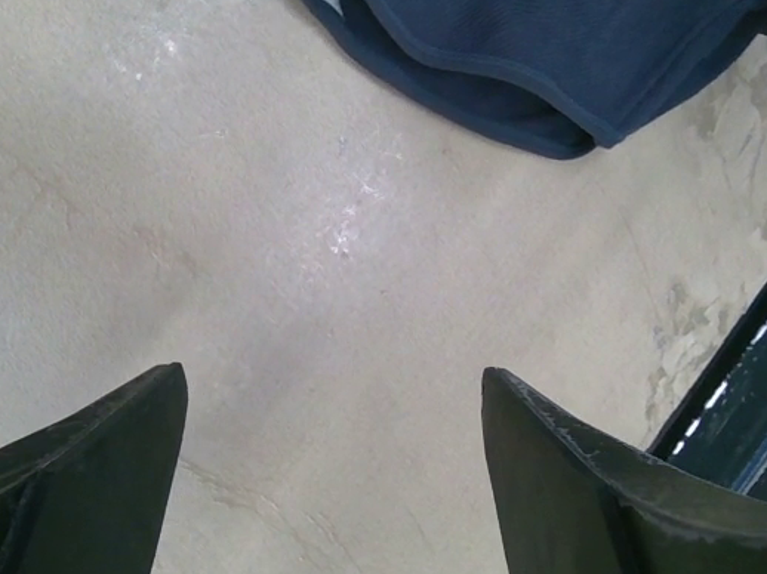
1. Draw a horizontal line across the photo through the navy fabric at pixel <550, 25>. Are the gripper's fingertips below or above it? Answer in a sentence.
The gripper's fingertips appear below the navy fabric at pixel <550, 25> in the photo.
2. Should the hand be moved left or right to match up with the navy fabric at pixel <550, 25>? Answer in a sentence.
It's right for the navy fabric at pixel <550, 25>.
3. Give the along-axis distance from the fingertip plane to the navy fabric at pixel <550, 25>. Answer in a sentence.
It's 16.3 centimeters.
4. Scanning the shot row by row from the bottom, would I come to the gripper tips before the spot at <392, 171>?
Yes.
